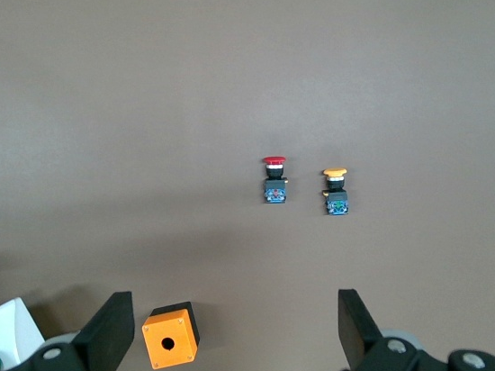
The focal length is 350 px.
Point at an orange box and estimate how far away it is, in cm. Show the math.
Position in the image: (169, 330)
Edge pixels: (164, 307), (178, 364)
Apparent size = sqrt((178 - 164)^2 + (364 - 307)^2) = 59 px
Actual size: about 9.6 cm
Distance = focal length * actual size / apparent size = 350 * 9.6 / 59 = 56.9 cm
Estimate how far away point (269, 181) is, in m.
0.589
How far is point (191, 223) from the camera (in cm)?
62.1
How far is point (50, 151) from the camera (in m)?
0.613
